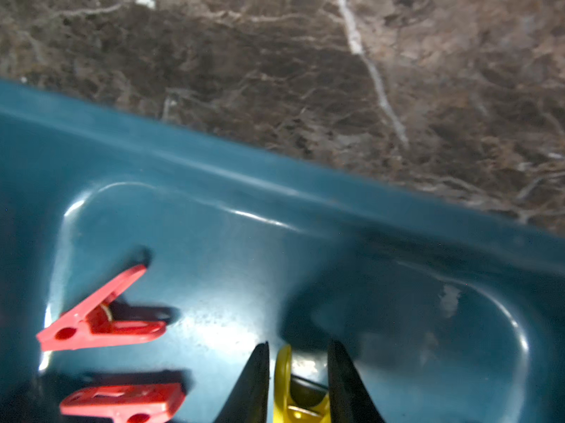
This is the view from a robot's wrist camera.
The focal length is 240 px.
To grasp the red clothespin at pixel (128, 403), the jaws have to slide left.
